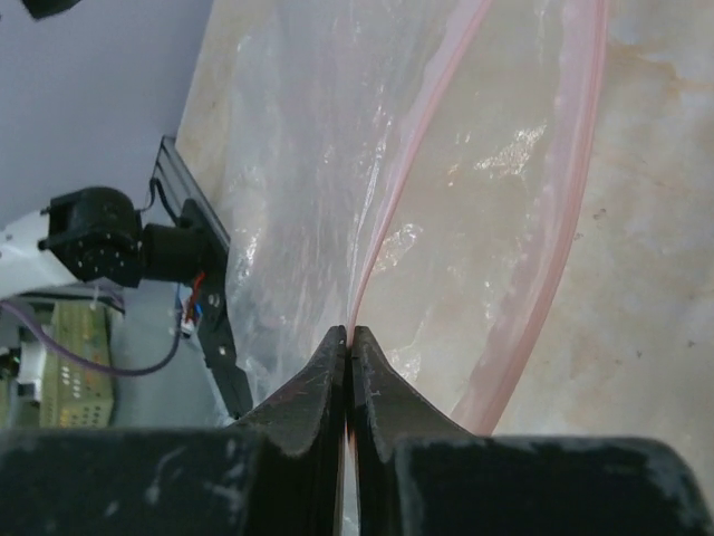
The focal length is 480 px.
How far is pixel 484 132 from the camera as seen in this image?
255 mm

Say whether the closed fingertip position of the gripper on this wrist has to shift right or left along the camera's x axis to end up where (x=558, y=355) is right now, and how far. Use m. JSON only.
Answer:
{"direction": "right", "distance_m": 0.090}

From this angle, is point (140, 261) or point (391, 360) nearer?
point (391, 360)

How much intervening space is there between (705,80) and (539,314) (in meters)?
0.110

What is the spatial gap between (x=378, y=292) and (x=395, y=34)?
17.3 centimetres

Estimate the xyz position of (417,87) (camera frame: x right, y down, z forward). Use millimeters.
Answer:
(38, -111, 297)

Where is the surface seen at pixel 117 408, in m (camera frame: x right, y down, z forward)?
(-0.407, 0.238, 0.819)

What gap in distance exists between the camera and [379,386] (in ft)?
0.314

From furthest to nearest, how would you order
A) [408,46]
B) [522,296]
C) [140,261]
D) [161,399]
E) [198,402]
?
[161,399]
[198,402]
[140,261]
[408,46]
[522,296]

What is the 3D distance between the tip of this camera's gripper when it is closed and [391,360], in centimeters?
15.0

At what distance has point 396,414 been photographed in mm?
82

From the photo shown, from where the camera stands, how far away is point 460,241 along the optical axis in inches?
10.24

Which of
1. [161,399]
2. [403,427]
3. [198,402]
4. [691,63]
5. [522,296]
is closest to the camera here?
[403,427]

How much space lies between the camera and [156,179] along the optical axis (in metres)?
0.763

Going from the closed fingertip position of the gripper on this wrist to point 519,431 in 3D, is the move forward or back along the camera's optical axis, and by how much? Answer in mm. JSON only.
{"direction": "forward", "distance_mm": 71}

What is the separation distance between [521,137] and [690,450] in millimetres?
151

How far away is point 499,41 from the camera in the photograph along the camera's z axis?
0.253 metres

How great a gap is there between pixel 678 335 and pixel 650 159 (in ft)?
0.226

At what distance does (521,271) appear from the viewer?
0.747ft

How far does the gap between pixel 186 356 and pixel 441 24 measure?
1.492 feet

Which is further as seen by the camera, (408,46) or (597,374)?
(408,46)

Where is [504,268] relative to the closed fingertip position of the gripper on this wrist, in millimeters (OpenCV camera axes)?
(74, -21, 87)

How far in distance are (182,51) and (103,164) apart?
211 millimetres

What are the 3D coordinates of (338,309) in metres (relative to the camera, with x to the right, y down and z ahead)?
(-0.013, 0.029, 0.334)

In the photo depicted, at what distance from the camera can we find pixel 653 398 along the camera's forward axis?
17.7cm

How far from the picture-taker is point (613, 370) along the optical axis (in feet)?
0.623

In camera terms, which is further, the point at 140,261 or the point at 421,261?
the point at 140,261
